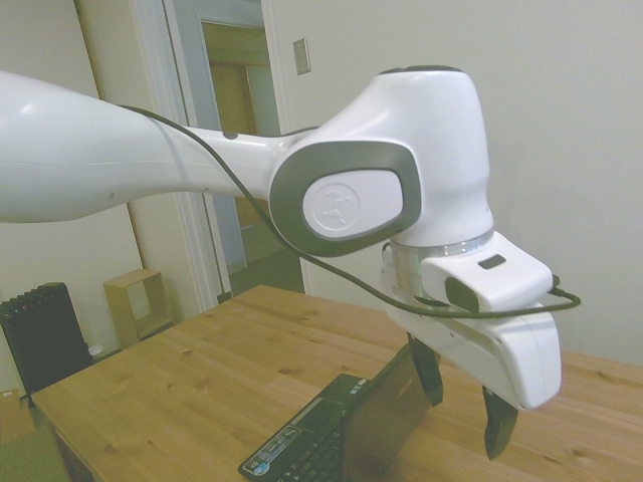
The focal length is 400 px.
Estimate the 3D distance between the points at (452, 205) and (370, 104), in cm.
9.5
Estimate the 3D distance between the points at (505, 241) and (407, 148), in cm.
11.6
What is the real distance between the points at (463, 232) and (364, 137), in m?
0.10
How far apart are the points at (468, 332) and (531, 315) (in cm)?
5.7
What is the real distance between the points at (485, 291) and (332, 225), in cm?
11.5
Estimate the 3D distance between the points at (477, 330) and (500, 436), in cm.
11.1
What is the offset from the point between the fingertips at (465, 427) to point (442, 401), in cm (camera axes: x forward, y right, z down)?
3.6, -1.3, -1.2
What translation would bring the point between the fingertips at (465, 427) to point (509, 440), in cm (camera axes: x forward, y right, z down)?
-5.0, 2.2, -1.2
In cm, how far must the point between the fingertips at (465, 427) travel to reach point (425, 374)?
6.3
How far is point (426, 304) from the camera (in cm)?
34.0
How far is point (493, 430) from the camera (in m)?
0.34
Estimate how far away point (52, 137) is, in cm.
26.2
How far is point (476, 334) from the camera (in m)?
0.31
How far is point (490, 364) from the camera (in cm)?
30.5
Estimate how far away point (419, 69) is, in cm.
27.0
